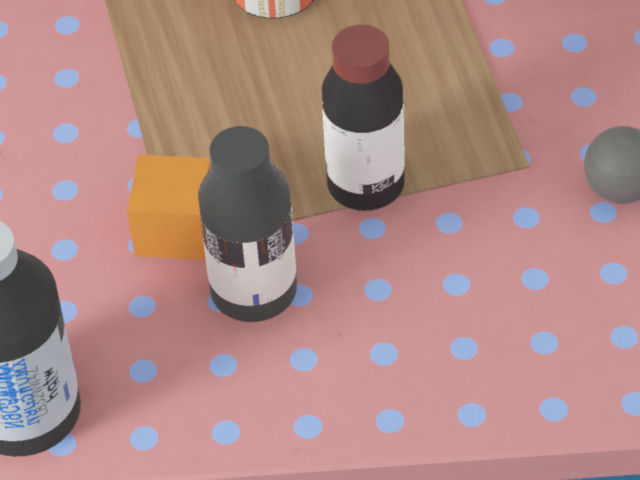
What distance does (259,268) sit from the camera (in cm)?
122.2

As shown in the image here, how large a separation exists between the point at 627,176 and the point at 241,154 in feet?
0.73

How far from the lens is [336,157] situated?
1.27m

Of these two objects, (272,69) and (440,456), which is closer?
(440,456)

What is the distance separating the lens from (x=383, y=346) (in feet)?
4.08

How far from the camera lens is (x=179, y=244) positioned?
1.27 m

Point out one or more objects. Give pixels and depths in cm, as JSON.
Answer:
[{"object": "ball", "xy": [615, 165], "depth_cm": 126.7}]

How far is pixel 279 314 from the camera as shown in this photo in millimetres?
1260

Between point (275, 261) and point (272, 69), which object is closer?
point (275, 261)

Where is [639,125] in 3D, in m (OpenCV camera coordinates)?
(0.181, -0.065, 1.332)

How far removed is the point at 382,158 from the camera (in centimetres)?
126.8

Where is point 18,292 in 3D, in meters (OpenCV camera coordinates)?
(-0.145, 0.025, 1.131)

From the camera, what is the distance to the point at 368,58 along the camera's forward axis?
48.03 inches

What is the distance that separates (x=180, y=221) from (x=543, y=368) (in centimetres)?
20.8

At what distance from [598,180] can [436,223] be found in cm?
9.2

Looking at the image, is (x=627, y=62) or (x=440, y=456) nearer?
(x=440, y=456)

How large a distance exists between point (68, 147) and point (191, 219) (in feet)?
0.39

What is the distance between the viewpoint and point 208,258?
1.24m
